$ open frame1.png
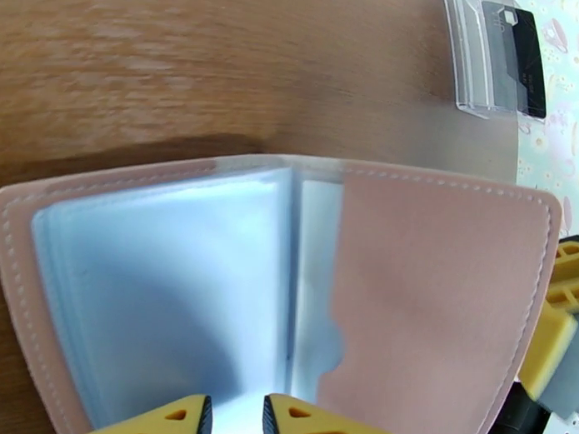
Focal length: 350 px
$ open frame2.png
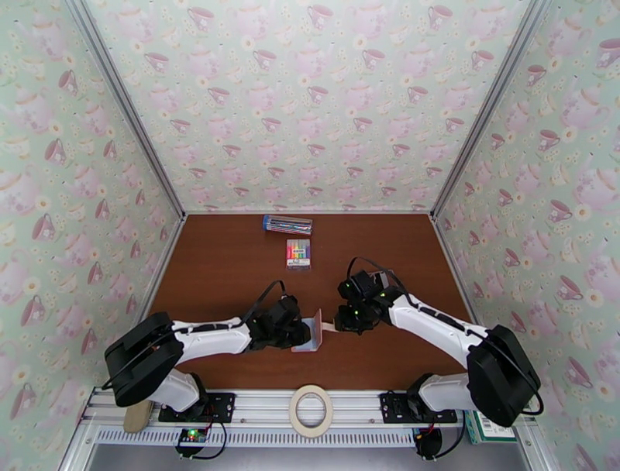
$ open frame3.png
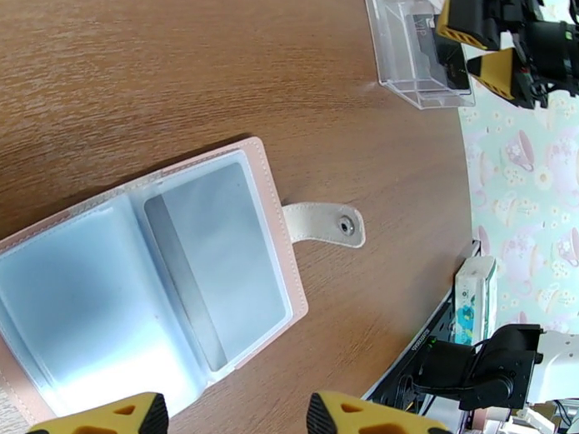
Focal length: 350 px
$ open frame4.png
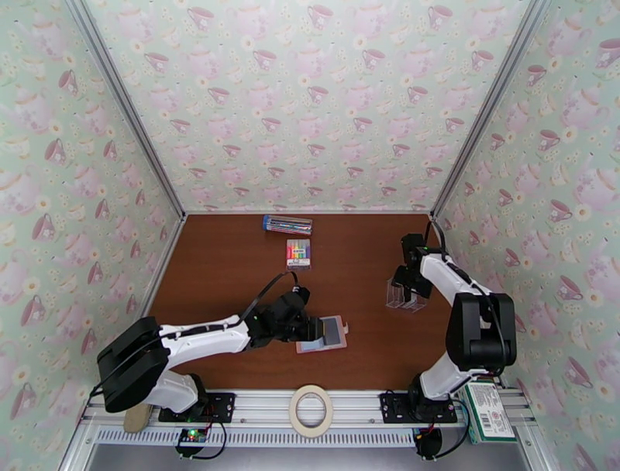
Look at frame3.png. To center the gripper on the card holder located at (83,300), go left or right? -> left
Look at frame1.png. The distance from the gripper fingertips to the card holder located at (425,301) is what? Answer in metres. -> 0.054
